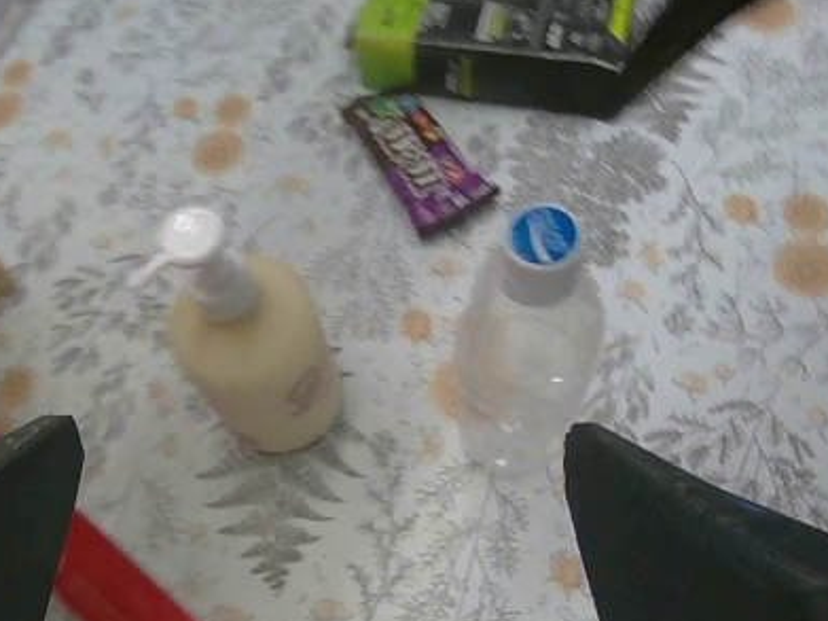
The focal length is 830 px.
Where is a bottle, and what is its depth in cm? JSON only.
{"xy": [246, 335], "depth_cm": 40.3}
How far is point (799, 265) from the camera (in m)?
0.51
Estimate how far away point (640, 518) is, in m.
0.12
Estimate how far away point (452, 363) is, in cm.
51.8
